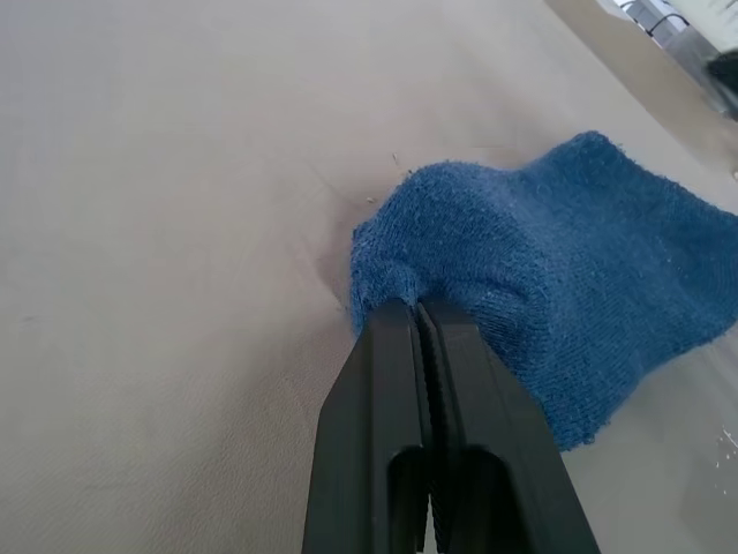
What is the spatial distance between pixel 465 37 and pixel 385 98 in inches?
4.20

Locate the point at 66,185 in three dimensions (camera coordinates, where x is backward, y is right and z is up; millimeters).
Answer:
(-88, -60, 18)

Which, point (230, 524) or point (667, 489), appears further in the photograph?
point (667, 489)

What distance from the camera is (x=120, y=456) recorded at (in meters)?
0.07

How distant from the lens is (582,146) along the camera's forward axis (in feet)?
0.56

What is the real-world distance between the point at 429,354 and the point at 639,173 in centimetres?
13.8

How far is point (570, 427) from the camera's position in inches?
3.95

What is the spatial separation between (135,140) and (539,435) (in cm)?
10.1

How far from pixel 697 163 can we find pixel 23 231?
40.8 cm

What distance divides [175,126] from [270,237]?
3.7 cm

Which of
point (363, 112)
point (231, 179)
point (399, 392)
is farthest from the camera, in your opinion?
point (363, 112)

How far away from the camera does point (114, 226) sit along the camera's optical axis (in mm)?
88

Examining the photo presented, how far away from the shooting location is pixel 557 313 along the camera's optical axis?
0.10 metres

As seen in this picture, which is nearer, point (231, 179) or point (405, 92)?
point (231, 179)

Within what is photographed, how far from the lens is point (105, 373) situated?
2.90 inches

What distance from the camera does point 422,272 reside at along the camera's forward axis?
10.7 cm

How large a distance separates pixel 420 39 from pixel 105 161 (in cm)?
16.0

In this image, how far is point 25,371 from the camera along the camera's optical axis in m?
0.07

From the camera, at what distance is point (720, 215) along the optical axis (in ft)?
0.51

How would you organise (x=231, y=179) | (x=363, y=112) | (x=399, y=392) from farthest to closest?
1. (x=363, y=112)
2. (x=231, y=179)
3. (x=399, y=392)

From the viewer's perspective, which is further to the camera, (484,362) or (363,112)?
(363,112)

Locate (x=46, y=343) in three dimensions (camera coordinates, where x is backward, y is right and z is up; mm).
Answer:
(-72, -52, -11)

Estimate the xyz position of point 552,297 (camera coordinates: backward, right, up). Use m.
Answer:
(-0.102, 0.042, -0.004)
